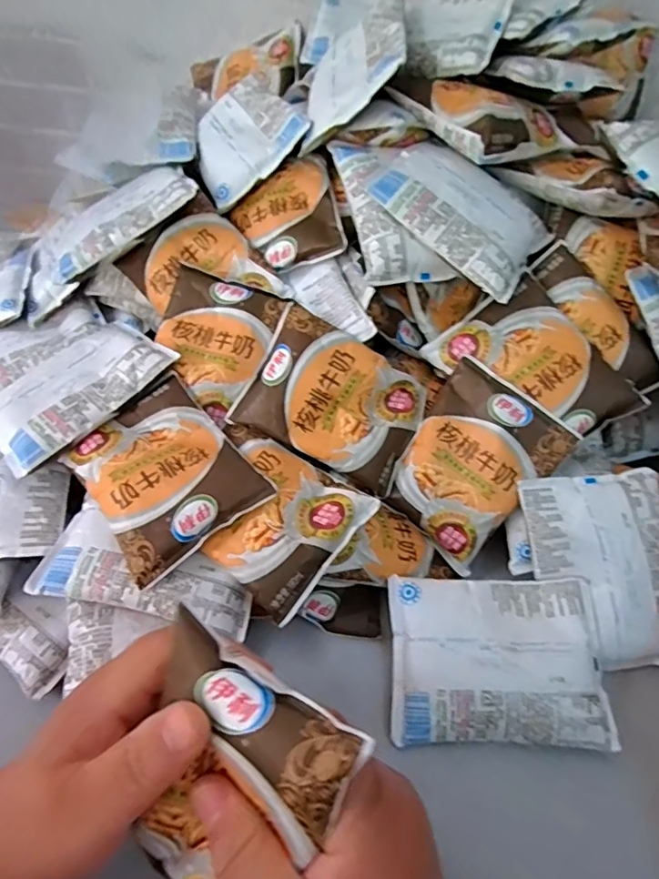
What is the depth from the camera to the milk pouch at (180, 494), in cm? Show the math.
Opposite edges: (134, 582), (269, 481)
Actual span across the view ≈ 11.1 cm
Apparent span = √((269 − 134)² + (582 − 481)²) = 169 px
Focal length ≈ 550 px
Depth = focal length × actual span / apparent span = 550 × 11.1 / 169 = 36.1 cm
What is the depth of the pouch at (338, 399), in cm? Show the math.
Opposite edges: (262, 362), (411, 439)
Actual span across the view ≈ 12.0 cm
Apparent span = √((411 − 262)² + (439 − 362)²) = 168 px
Depth = focal length × actual span / apparent span = 550 × 12.0 / 168 = 39.3 cm
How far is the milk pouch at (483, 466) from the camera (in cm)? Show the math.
Opposite edges: (532, 399), (421, 529)
Actual span across the view ≈ 12.1 cm
Apparent span = √((532 − 421)² + (529 − 399)²) = 171 px
Depth = focal length × actual span / apparent span = 550 × 12.1 / 171 = 38.9 cm
